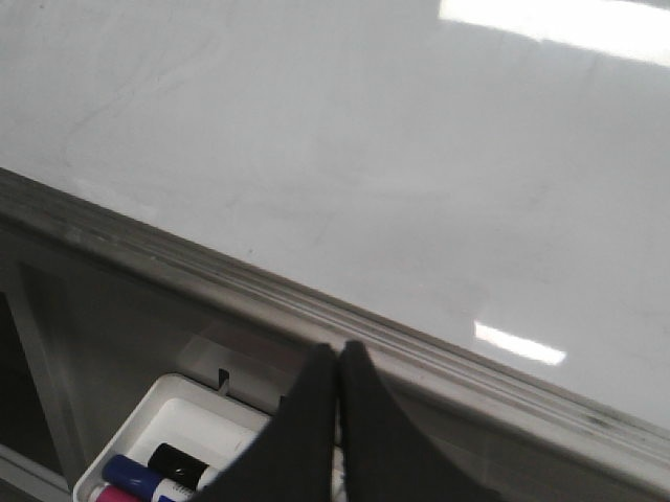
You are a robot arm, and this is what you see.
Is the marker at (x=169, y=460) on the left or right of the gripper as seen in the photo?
left

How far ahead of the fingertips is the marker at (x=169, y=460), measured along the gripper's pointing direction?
131 millimetres

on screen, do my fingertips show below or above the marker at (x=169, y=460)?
above

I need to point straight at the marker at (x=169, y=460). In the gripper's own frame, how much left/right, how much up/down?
left: 94 millimetres, down: 147 millimetres

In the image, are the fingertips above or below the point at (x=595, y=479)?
above

